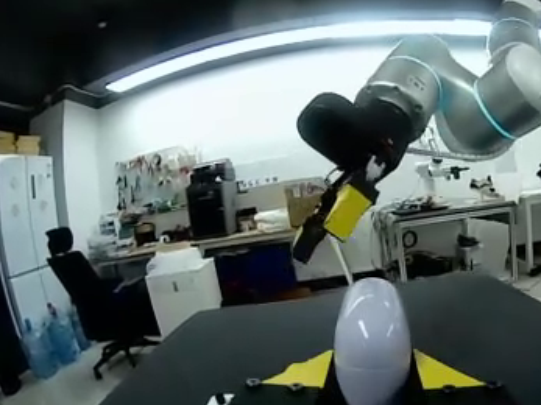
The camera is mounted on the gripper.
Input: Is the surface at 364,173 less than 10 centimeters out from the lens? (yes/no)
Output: no
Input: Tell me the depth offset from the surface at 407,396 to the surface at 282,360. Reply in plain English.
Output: The difference in camera distance, the surface at 282,360 minus the surface at 407,396, is 35.2 centimeters.
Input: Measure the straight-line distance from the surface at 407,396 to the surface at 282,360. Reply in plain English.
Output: Measured in 3D, the distance from the surface at 407,396 to the surface at 282,360 is 38.9 centimeters.
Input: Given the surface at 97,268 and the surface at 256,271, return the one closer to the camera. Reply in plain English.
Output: Of the surface at 256,271 and the surface at 97,268, the one nearer the lens is the surface at 256,271.
